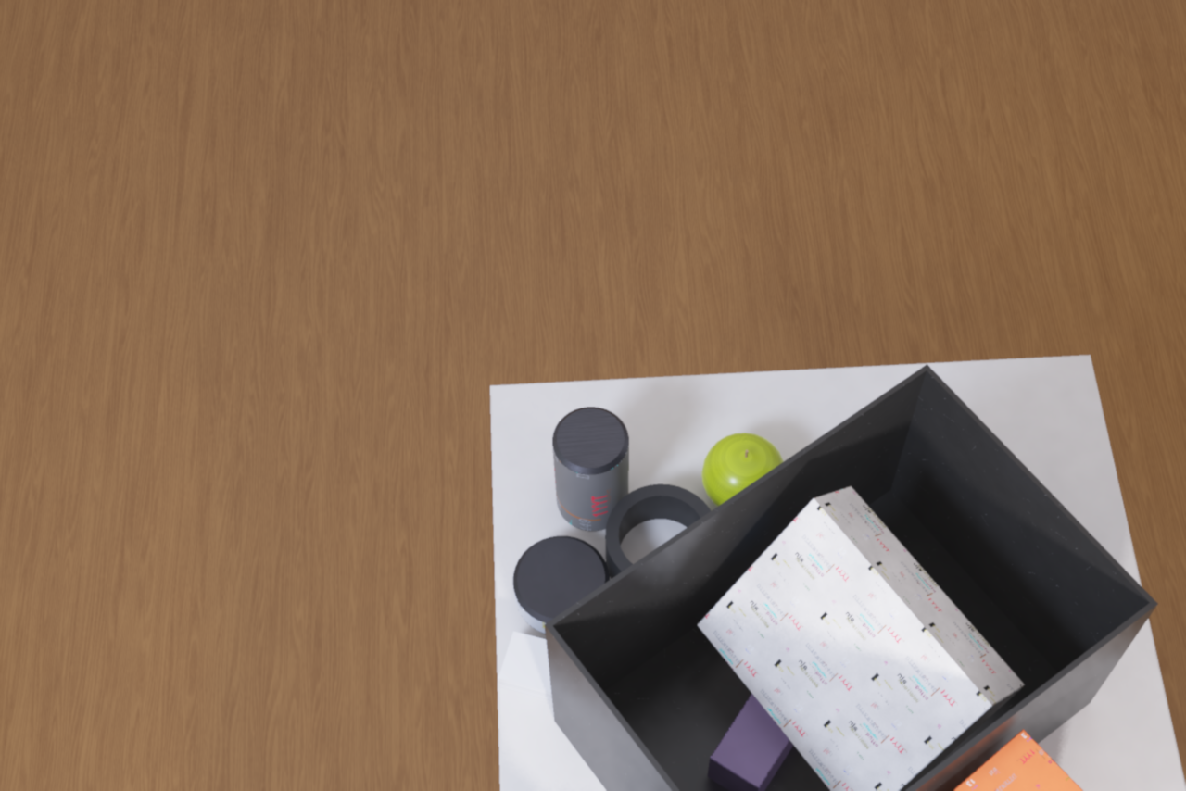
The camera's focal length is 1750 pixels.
Depth estimate for the can at pixel (556, 577), please. Use feet. Number only.
5

Depth estimate for point (1033, 551), please. Use feet. Number only.
5

Depth estimate for the box at pixel (857, 649), please. Use feet. Number only.
4

Depth estimate for point (881, 345), please. Use feet. Number only.
8

Depth estimate for point (875, 703), please. Use feet. Number only.
4

Depth estimate for point (530, 555), please. Use feet. Number only.
5

Do you think point (0, 391) or point (643, 623) is closer to the camera?
point (643, 623)

